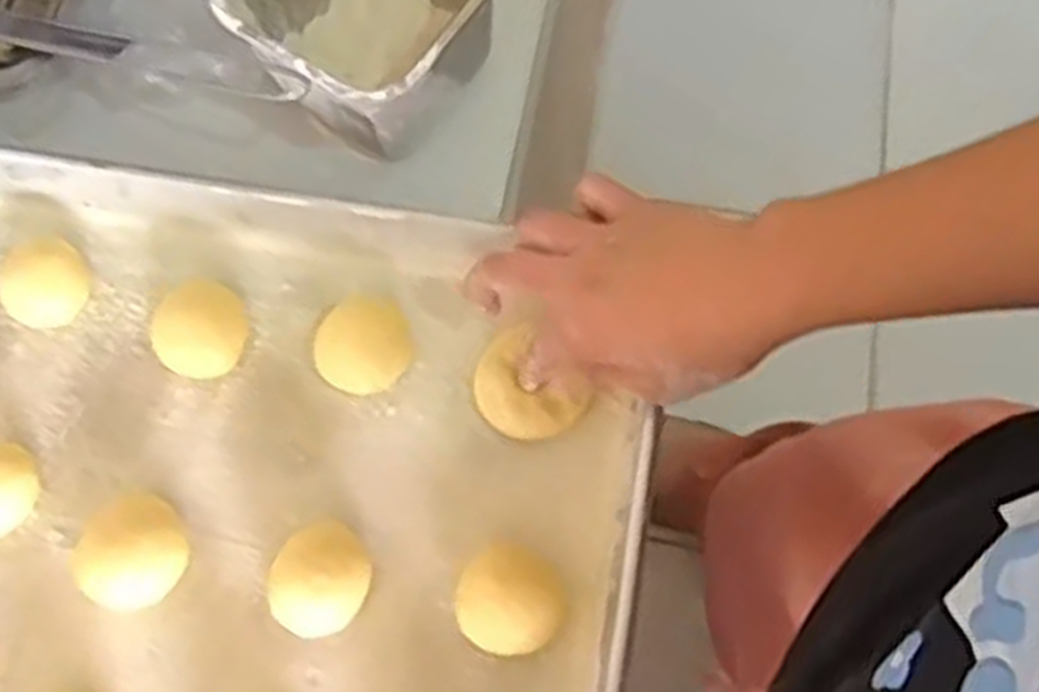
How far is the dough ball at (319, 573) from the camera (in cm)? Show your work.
Edges: (319, 521), (319, 640)
Actual span: about 5.3 cm
Apparent span = 640 - 521 = 119 px
Focal length: about 1130 px
Depth = focal length * actual span / apparent span = 1130 * 5.3 / 119 = 50.3 cm
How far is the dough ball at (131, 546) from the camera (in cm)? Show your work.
Edges: (130, 493), (130, 613)
Actual span: about 5.5 cm
Apparent span = 613 - 493 = 120 px
Depth = focal length * actual span / apparent span = 1130 * 5.5 / 120 = 51.8 cm
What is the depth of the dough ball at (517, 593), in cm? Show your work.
Edges: (508, 542), (508, 659)
Actual span: about 5.1 cm
Apparent span = 659 - 542 = 117 px
Depth = focal length * actual span / apparent span = 1130 * 5.1 / 117 = 49.3 cm
